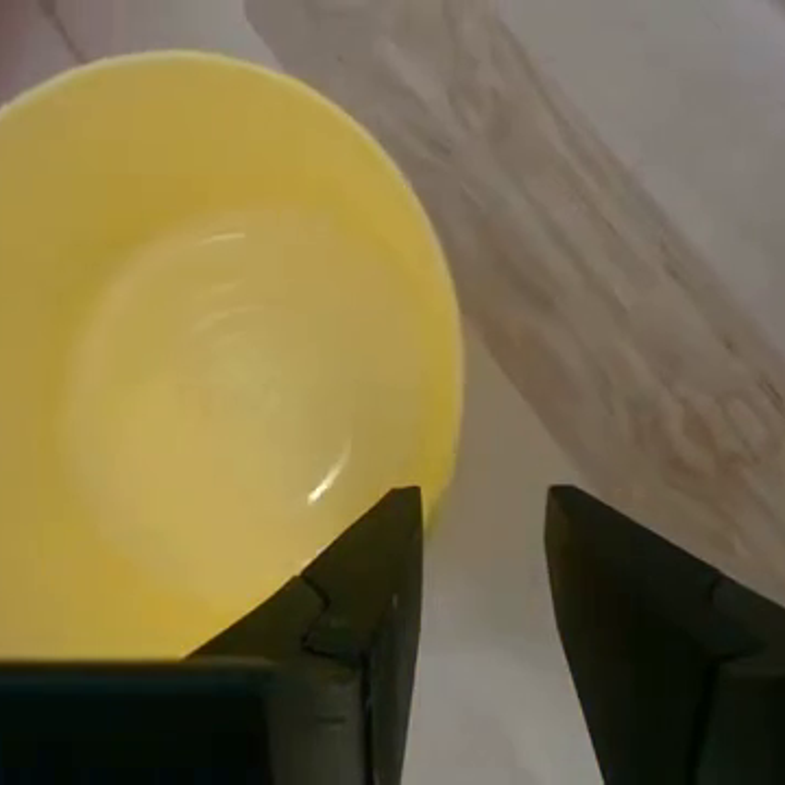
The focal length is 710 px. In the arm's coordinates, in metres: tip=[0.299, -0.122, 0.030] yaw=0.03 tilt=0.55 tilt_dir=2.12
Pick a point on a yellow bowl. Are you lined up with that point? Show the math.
Yellow bowl: pixel (155, 367)
Spot straight below the gripper: (533, 513)
Offset right in the picture ≈ -0.078 m
Offset up in the picture ≈ 0.031 m
Picture right, in the arm's axes = (cos(yaw), sin(yaw)) = (cos(0.03), sin(0.03)) = (1.000, 0.030)
Picture up, in the arm's axes = (-sin(yaw), cos(yaw)) = (-0.030, 1.000)
Move = offset right · picture right + offset up · picture up = -0.078 · (1.000, 0.030) + 0.031 · (-0.030, 1.000) = (-0.079, 0.029) m
Goal = tip + move = (0.299, -0.122) + (-0.079, 0.029) = (0.220, -0.093) m
Distance to move = √((-0.079)² + 0.029²) = 0.084 m
Lined up (within 0.02 m)? 0.084 ≥ 0.02, so no
